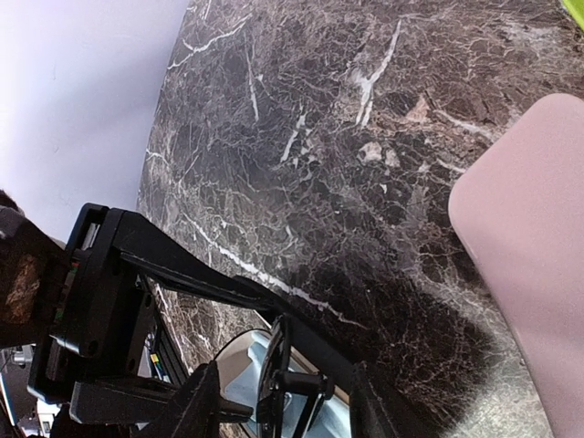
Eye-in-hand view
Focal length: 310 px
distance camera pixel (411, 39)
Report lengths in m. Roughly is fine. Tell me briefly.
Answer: Somewhere near 0.14 metres.
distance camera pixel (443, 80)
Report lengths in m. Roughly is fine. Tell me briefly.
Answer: Somewhere near 0.13 metres.
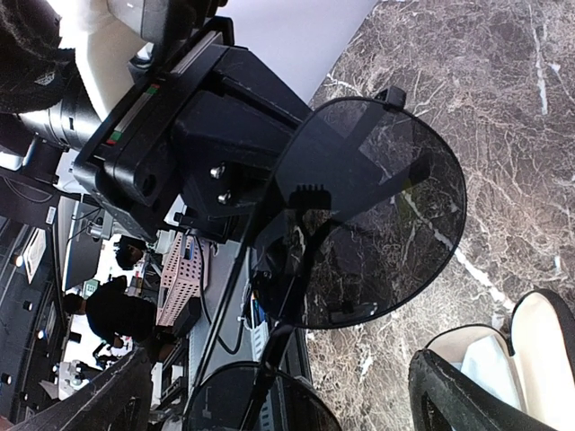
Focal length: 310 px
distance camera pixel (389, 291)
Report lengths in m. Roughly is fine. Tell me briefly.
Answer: Somewhere near 0.07 metres.
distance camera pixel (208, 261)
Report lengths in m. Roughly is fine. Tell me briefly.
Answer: Somewhere near 0.77 metres.
